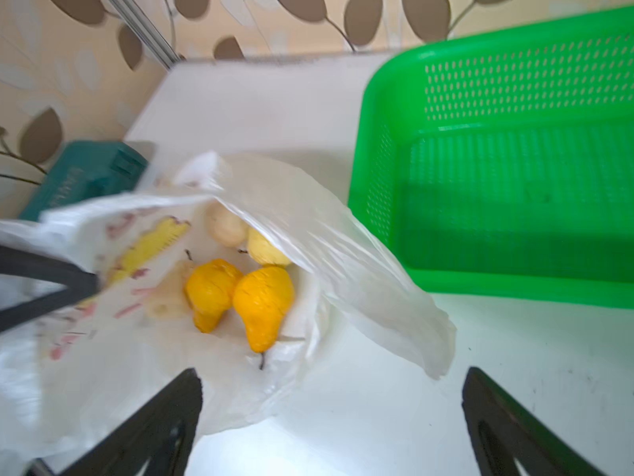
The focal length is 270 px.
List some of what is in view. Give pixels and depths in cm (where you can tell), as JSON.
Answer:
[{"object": "bag", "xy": [356, 264]}, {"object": "green basket", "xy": [517, 62], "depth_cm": 28.5}]

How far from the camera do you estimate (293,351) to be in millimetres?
317

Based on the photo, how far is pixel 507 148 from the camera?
0.322 meters

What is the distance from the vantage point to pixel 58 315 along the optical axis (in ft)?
0.638

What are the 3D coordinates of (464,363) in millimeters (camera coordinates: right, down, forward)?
(145, 114, 257)

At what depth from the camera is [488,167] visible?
32.1cm

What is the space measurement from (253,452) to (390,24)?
592mm

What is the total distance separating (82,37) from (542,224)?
0.891 meters

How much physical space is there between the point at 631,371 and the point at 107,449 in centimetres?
35.5

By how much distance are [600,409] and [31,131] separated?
932 mm

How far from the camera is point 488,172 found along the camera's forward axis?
318 millimetres

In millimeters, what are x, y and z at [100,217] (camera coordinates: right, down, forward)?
(-130, -12, 165)

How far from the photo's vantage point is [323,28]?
47.2 centimetres

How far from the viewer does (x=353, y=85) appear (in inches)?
18.16

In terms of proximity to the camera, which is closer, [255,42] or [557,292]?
[557,292]

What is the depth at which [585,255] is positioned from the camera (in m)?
0.255

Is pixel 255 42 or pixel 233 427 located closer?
pixel 233 427

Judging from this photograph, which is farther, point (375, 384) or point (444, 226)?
point (444, 226)
